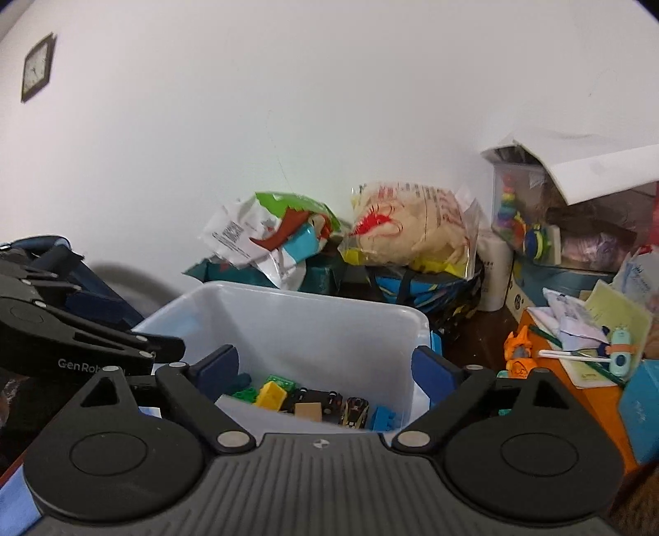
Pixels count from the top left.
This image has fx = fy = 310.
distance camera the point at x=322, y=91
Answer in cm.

61.9 centimeters

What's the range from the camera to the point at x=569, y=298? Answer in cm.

35.9 centimeters

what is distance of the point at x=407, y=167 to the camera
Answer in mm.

652 millimeters

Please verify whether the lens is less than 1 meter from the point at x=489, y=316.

Yes

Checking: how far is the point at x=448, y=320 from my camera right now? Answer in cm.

53.1 centimeters

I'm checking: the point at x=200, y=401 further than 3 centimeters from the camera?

Yes

